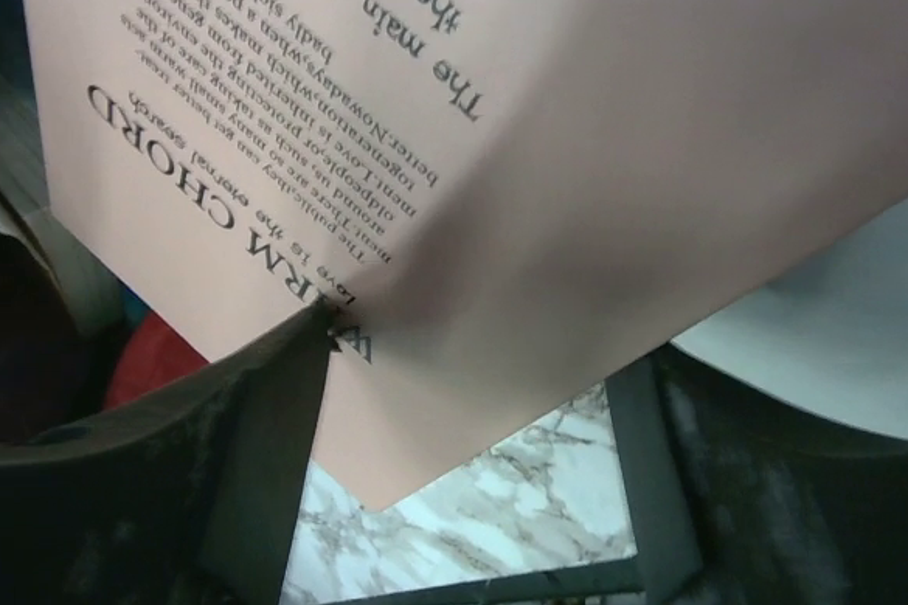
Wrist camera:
Q1. gap between jaw tips and the red fabric at (155, 359) in centimeters? Round it.
A1. 19

